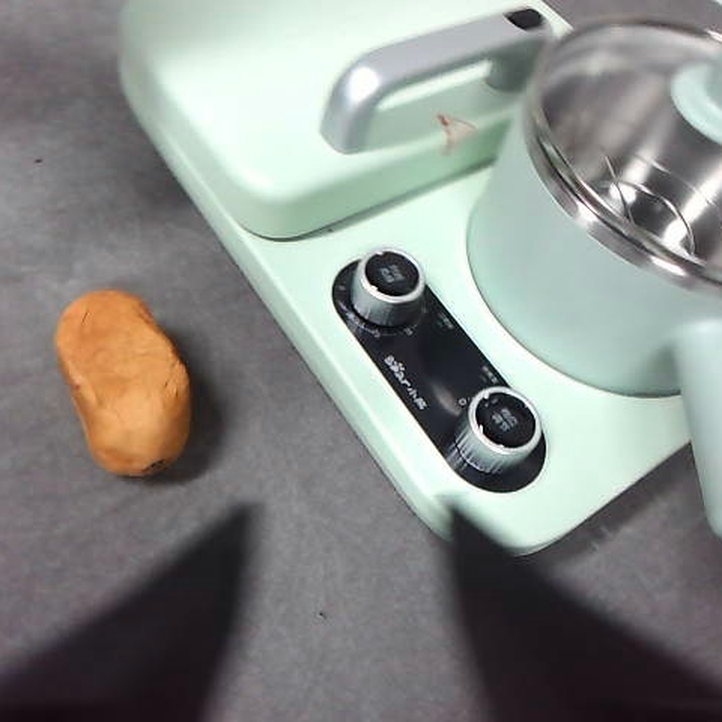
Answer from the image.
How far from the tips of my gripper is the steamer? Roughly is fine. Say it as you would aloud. twenty centimetres
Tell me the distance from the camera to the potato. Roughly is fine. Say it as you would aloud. thirty centimetres
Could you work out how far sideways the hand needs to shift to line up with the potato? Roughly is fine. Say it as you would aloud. ten centimetres left
